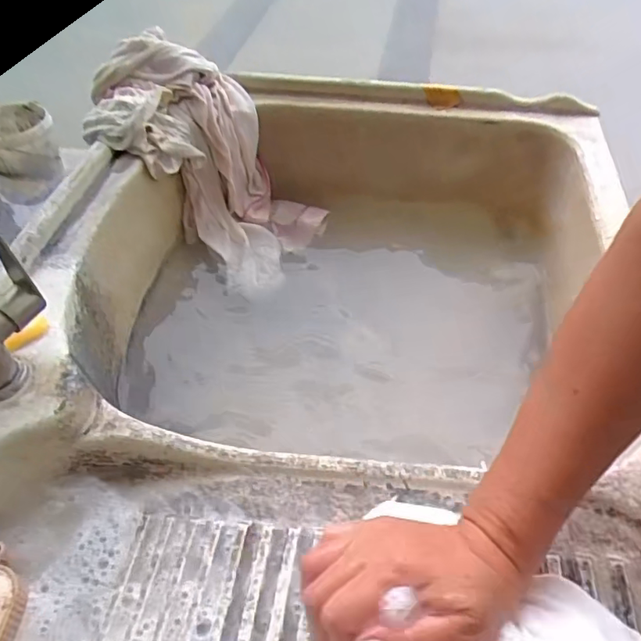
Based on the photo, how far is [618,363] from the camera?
281mm

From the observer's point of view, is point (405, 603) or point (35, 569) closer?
point (405, 603)

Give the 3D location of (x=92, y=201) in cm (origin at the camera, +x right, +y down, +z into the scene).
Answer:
(-23.9, -12.5, 57.4)

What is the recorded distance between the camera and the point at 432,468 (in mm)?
395

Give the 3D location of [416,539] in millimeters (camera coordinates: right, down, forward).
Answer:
(51, 117, 293)

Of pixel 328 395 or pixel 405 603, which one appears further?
pixel 328 395

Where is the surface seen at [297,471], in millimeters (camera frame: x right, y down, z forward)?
(-18, 115, 417)

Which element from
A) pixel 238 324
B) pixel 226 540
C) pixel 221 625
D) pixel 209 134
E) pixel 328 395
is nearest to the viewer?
pixel 221 625

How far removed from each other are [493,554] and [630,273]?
16.2 centimetres

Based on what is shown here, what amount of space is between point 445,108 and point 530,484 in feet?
1.819

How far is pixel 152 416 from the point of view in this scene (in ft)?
1.840

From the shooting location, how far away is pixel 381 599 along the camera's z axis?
0.265 metres

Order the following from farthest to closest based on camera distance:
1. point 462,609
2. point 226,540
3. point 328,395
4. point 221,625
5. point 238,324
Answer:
1. point 238,324
2. point 328,395
3. point 226,540
4. point 221,625
5. point 462,609

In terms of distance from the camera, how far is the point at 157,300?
65.6 cm

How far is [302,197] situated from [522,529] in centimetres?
59.4

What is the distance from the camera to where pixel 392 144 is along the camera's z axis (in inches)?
28.91

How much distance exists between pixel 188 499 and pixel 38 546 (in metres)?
0.111

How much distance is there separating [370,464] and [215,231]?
422mm

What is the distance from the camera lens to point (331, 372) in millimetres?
589

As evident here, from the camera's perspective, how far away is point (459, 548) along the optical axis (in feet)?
0.950

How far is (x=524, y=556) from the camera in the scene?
29.2 centimetres

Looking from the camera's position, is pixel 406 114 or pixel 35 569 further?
pixel 406 114

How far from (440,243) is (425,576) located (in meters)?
0.530
